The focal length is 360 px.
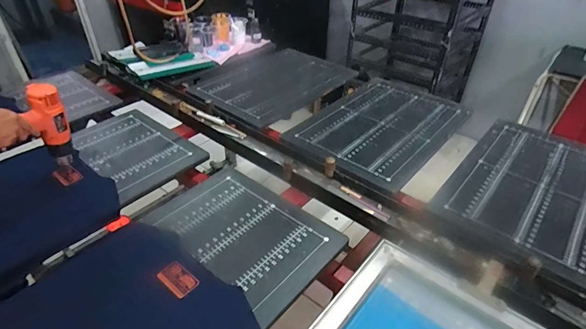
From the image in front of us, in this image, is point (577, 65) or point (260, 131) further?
point (577, 65)

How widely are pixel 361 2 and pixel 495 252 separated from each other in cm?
160.5

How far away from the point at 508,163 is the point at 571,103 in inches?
37.75

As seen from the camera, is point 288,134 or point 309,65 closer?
point 288,134

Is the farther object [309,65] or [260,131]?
[309,65]

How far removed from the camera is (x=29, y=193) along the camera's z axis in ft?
2.909

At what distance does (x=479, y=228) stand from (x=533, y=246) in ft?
0.355

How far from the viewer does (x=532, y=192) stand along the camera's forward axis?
91.1 centimetres

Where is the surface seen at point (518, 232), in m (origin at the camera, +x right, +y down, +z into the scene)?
(0.499, 0.150, 0.801)

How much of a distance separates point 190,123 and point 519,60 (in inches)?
79.30

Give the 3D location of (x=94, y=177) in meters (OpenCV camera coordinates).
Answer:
(-0.507, 0.034, 0.925)

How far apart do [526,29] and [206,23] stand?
181.3 centimetres

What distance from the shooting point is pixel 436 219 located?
0.824 m

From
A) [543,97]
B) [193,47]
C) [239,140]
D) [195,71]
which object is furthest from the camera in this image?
[543,97]

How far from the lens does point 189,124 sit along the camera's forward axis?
115.6cm

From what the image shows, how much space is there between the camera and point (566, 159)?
40.50 inches

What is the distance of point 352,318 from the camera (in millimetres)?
631

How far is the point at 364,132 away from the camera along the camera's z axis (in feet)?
3.697

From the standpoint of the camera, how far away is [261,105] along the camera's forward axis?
126.0 cm

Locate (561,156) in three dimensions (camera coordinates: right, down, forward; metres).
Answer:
(0.768, -0.023, 1.034)

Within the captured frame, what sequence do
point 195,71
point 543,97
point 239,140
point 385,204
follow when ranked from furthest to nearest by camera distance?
point 543,97 > point 195,71 > point 239,140 > point 385,204

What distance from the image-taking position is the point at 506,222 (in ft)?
2.706

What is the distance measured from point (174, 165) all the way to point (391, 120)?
689mm
